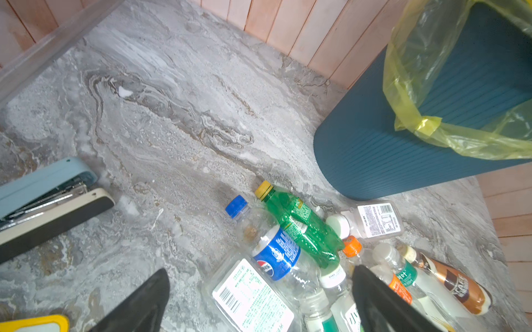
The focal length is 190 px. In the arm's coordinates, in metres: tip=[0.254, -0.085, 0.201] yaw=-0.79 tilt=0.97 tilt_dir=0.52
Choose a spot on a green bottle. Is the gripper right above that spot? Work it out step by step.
Green bottle: at (313, 234)
Spot straight below the gripper: (212, 273)
Offset right in the picture ≈ 0.141 m
Offset up in the picture ≈ 0.047 m
Picture right, in the arm's axes = (cos(yaw), sin(yaw)) = (cos(-0.79), sin(-0.79)) = (0.704, -0.710)
Picture up, in the arm's axes = (-sin(yaw), cos(yaw)) = (0.710, 0.704)
Move = offset right · picture right + offset up · picture up = 0.141 · (0.704, -0.710) + 0.047 · (0.710, 0.704) = (0.133, -0.067) m
New position = tip + move = (0.254, -0.085) + (0.133, -0.067) = (0.387, -0.152) m
Distance to move = √(0.133² + (-0.067)²) = 0.149 m
Lined up (within 0.02 m)? 0.149 ≥ 0.02, so no
